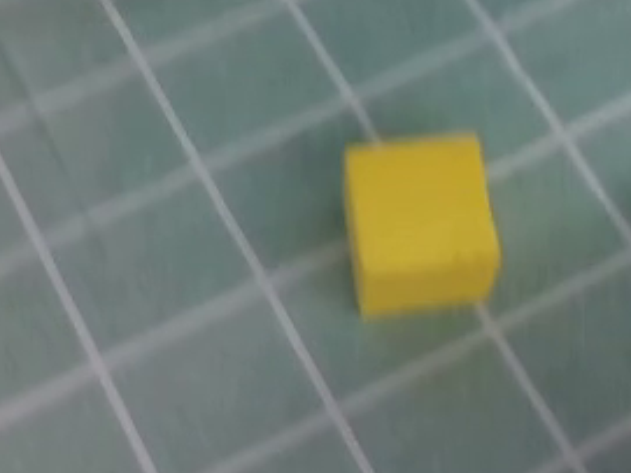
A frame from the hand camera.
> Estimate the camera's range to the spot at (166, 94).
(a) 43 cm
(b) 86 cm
a
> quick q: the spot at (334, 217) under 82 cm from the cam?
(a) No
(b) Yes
b
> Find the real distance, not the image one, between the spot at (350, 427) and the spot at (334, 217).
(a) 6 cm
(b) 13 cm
a
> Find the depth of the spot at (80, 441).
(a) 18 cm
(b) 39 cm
b
